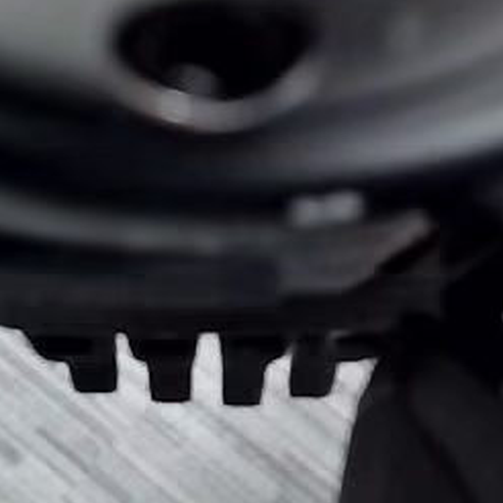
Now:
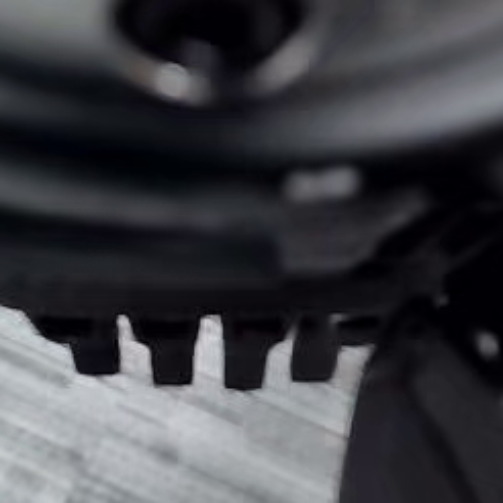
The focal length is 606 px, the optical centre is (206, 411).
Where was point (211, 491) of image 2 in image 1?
out of view
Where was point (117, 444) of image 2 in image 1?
out of view
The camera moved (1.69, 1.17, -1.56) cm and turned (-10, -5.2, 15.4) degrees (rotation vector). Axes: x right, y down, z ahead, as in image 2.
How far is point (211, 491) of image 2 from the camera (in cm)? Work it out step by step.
Same point in image 1: out of view, so can't triangulate
Depth ~ 53.8 cm
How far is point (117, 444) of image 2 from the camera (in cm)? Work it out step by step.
Same point in image 1: out of view, so can't triangulate
Depth ~ 54.1 cm
